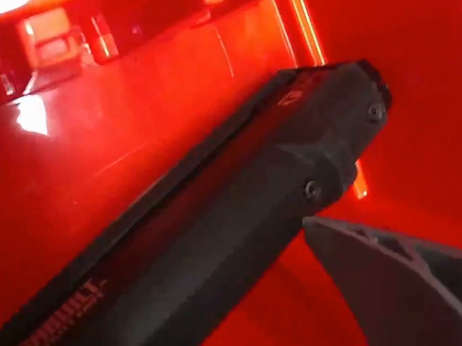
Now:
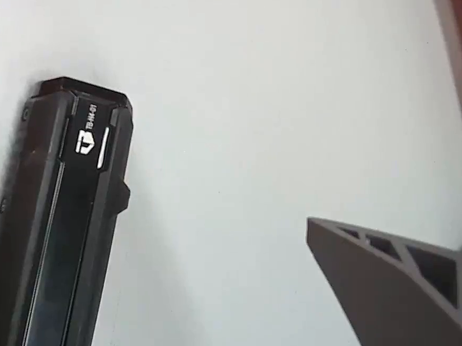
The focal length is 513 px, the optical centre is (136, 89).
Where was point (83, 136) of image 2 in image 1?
out of view
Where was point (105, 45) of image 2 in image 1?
hidden
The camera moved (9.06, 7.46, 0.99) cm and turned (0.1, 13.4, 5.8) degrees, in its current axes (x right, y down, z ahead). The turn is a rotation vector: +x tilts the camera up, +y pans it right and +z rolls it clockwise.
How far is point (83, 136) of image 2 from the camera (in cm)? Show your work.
In image 1: out of view, so can't triangulate
Depth ≈ 17.4 cm
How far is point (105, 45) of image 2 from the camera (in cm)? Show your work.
In image 1: hidden, so can't triangulate
Depth ≈ 20.4 cm
